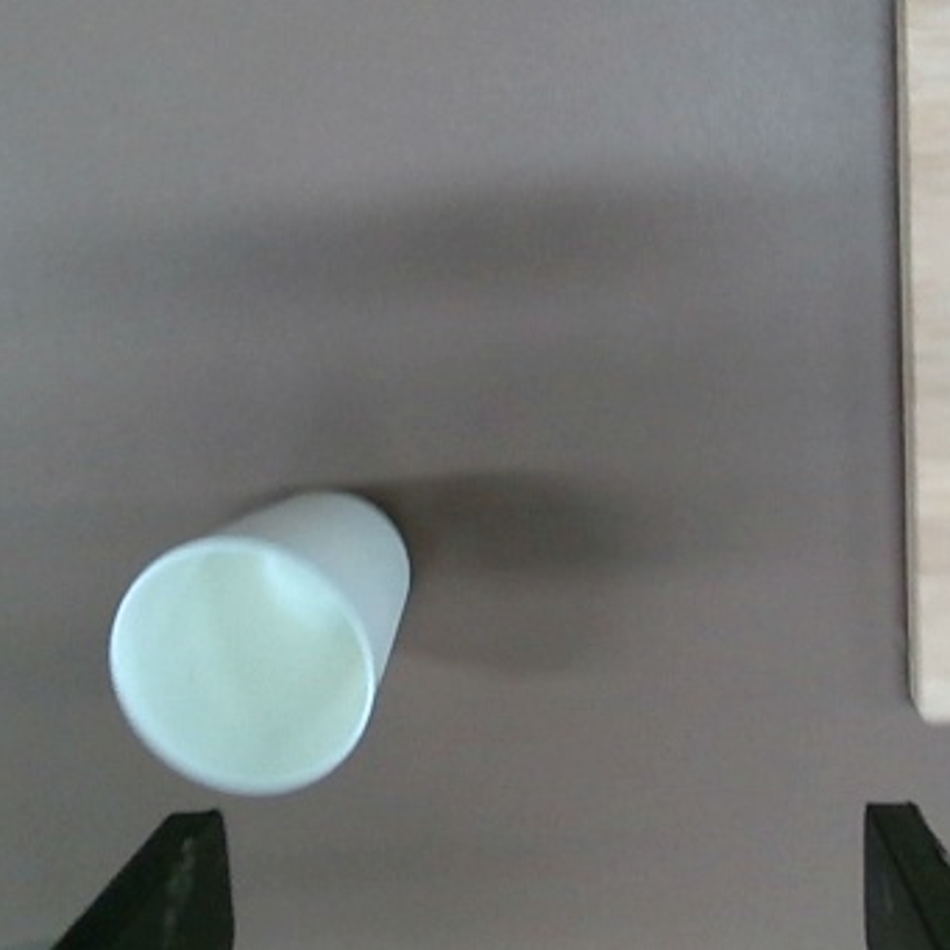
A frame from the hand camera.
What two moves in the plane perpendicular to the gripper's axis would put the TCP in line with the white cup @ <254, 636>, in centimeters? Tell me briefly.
It's 10.8 centimeters to the left and 3.1 centimeters down.
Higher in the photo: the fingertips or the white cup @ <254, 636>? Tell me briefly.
In the photo, the white cup @ <254, 636> appears higher than the fingertips.
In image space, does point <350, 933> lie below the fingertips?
Yes.
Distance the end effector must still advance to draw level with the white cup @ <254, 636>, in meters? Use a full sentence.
For the fingertips to be even with the white cup @ <254, 636>, the arm must advance 0.193 meters.
